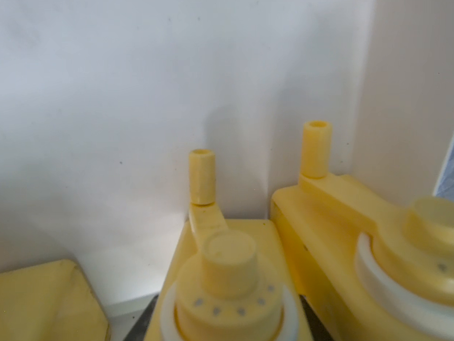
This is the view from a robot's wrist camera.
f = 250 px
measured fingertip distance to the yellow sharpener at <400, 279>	2.3 in
